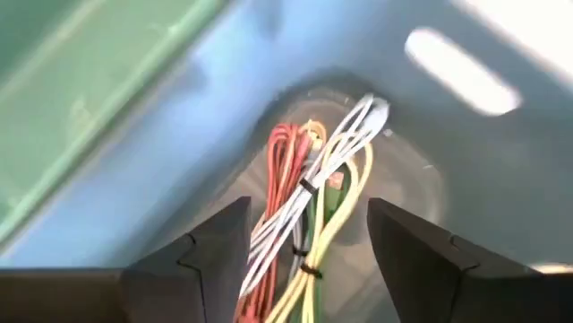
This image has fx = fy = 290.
Input: What's the depth to the spot at pixel (139, 36)?
A) 2.2 in B) 9.3 in C) 4.6 in
Output: B
Input: From the camera, how far is the spot at pixel (48, 92)?
A) 2.0 in B) 0.9 in C) 9.2 in D) 4.3 in
Output: C
Input: dist the spot at pixel (192, 24) to the spot at pixel (420, 228)?
A) 4.2 in B) 2.3 in C) 1.2 in D) 0.7 in
Output: A
Input: Depth to the spot at pixel (419, 204), please.
A) 14.9 in B) 8.2 in C) 4.5 in
Output: B
Input: What's the depth of the spot at pixel (420, 228) in this frame?
A) 1.6 in B) 3.1 in C) 5.9 in
Output: B
Input: What distance is there between the spot at pixel (419, 204) and the spot at pixel (139, 36)?
A) 77.8 in B) 19.8 in C) 10.0 in D) 39.3 in
Output: C
Input: Work out how far the spot at pixel (314, 86) is from the camera's viewpoint.
A) 8.4 in B) 12.3 in
Output: A
Input: Which is closer to the camera if you compare the spot at pixel (510, 214) and the spot at pixel (192, 24)?
A) the spot at pixel (510, 214) B) the spot at pixel (192, 24)
Output: B
